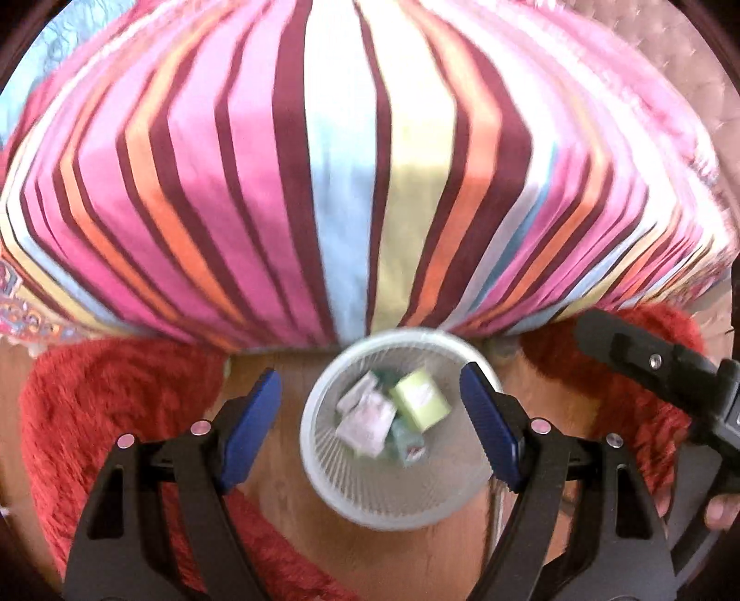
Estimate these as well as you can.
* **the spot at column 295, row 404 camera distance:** 506mm
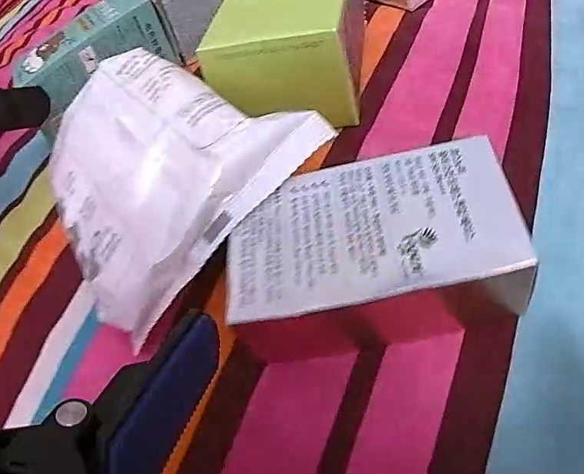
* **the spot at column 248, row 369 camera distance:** 141mm
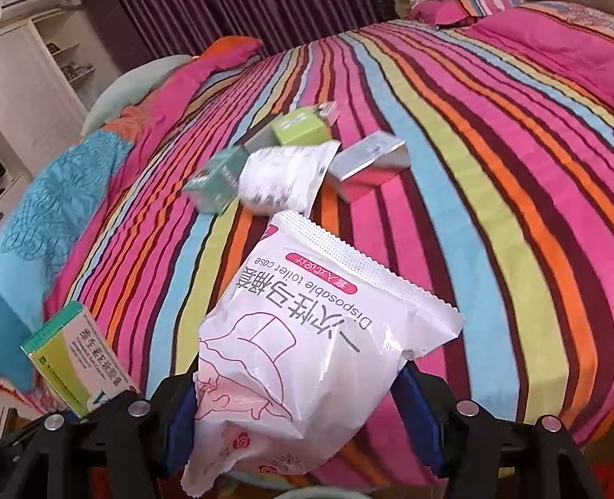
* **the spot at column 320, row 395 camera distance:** 87mm
